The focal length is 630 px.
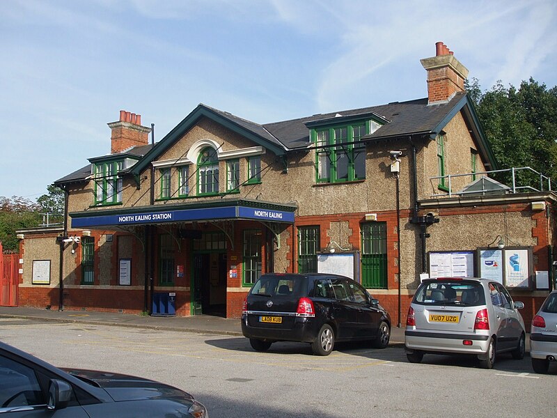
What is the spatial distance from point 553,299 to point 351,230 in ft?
32.4

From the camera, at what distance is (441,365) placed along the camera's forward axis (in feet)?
38.2

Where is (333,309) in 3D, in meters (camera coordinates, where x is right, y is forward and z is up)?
(1.14, 13.20, -2.10)

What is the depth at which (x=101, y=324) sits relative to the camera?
21719 millimetres

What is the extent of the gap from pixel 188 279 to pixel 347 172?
7563 mm

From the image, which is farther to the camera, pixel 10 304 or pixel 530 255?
pixel 10 304

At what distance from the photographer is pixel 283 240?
2162 centimetres

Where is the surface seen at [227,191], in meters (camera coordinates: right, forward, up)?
(-1.86, 22.89, 0.62)

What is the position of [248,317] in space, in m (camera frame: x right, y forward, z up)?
(-0.62, 13.30, -2.28)

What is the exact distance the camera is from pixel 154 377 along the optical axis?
977cm

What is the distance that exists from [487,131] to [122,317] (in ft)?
70.0

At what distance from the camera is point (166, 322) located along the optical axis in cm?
2136

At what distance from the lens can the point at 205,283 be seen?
24.8 metres

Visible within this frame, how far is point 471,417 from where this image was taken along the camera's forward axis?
7168 millimetres

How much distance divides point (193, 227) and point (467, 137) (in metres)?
10.6

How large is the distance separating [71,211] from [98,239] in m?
2.52

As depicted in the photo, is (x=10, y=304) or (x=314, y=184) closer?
(x=314, y=184)

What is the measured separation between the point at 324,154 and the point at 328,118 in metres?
1.19

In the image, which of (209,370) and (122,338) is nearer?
(209,370)

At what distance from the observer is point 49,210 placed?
199 feet

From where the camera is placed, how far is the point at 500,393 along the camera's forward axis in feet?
28.3

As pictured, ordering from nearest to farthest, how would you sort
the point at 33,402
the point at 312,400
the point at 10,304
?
the point at 33,402 < the point at 312,400 < the point at 10,304

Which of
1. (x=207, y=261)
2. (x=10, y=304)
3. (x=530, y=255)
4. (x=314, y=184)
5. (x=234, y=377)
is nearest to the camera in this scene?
(x=234, y=377)
